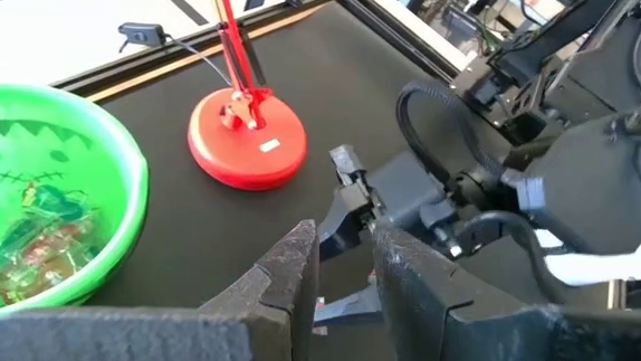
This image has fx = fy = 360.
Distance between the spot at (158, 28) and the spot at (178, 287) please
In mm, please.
Approx. 343 mm.

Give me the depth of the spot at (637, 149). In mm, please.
Approx. 181 mm.

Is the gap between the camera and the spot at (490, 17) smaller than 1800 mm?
No.

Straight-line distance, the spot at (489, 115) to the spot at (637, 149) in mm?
Approx. 569 mm.

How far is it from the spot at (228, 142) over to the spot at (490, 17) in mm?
Approx. 3176 mm.

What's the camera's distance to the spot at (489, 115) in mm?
Approx. 711 mm.

